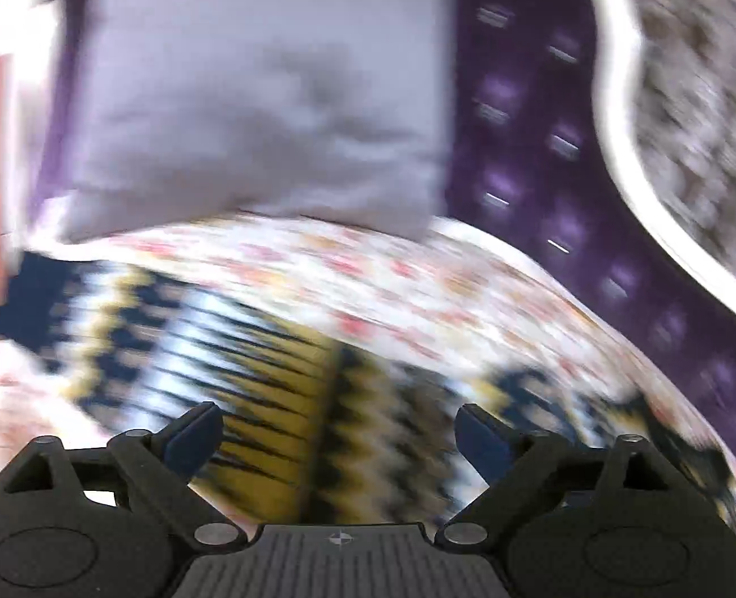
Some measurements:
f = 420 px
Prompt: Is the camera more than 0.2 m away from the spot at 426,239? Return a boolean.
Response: true

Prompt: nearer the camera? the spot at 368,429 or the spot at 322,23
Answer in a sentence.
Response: The spot at 368,429 is the nearer one.

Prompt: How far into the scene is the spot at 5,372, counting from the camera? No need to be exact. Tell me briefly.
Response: 0.17 m or so.

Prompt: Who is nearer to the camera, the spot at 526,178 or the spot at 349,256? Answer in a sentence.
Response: The spot at 349,256 is the nearer one.

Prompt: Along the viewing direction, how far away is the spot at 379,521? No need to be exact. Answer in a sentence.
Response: Its depth is about 0.17 m.

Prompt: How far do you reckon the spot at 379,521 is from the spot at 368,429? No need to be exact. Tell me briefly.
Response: 0.05 m

